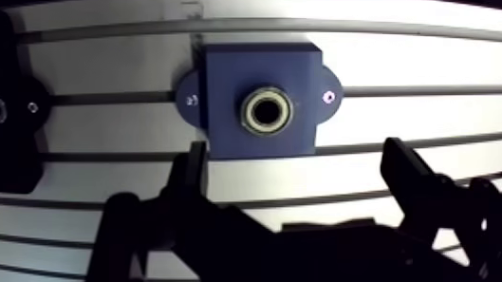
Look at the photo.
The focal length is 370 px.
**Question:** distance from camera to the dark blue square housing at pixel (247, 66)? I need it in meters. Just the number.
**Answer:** 0.227

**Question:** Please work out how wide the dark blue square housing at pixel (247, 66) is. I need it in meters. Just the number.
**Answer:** 0.073

